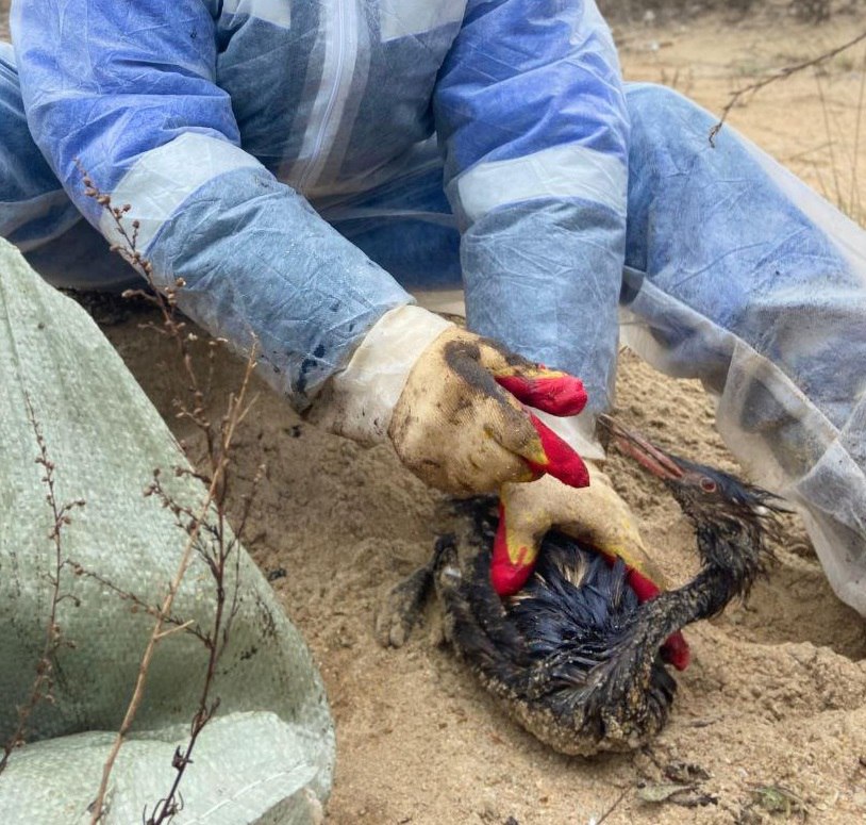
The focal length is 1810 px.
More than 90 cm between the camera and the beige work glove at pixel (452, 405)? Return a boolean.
true

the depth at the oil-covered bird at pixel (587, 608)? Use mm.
1279 mm

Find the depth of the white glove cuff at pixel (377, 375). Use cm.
125.7 cm

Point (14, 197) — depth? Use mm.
1443 mm

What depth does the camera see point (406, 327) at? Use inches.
49.4 in

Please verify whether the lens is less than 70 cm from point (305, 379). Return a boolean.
false

